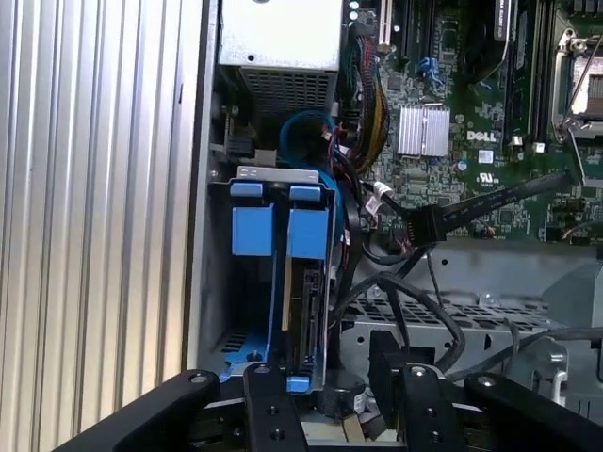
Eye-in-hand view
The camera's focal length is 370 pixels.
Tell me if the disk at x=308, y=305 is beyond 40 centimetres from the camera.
No.
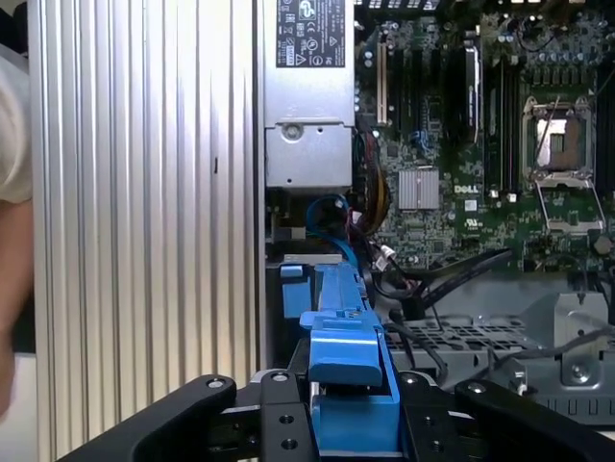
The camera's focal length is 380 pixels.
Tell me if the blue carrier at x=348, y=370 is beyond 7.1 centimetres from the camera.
Yes.
